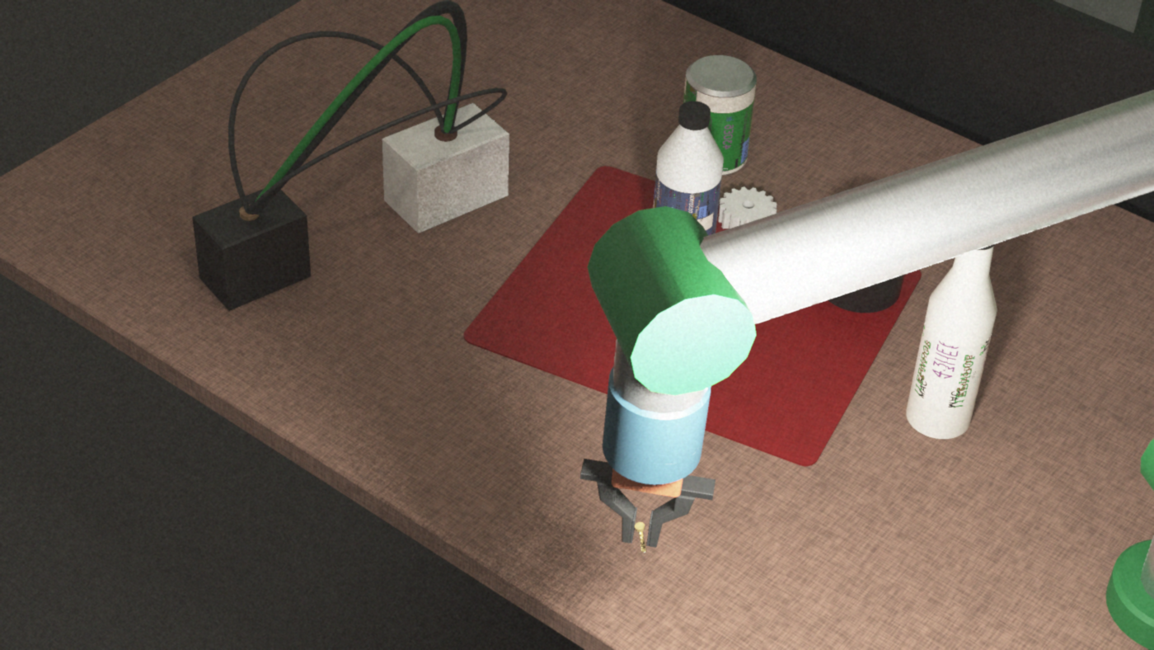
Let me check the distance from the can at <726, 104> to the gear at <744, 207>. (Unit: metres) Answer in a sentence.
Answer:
The distance from the can at <726, 104> to the gear at <744, 207> is 0.11 meters.
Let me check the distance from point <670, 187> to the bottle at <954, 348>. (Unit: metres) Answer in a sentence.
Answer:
The distance from point <670, 187> to the bottle at <954, 348> is 0.33 meters.
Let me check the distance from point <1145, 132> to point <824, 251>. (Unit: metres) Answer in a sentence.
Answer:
The distance from point <1145, 132> to point <824, 251> is 0.22 meters.
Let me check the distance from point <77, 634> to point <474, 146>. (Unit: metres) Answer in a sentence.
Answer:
The distance from point <77, 634> to point <474, 146> is 0.99 meters.
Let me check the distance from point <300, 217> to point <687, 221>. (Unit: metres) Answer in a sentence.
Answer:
The distance from point <300, 217> to point <687, 221> is 0.73 meters.
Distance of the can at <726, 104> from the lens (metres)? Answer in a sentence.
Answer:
The z-distance from the camera to the can at <726, 104> is 2.05 meters.
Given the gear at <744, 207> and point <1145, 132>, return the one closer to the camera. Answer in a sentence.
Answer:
Out of the gear at <744, 207> and point <1145, 132>, closest to the camera is point <1145, 132>.
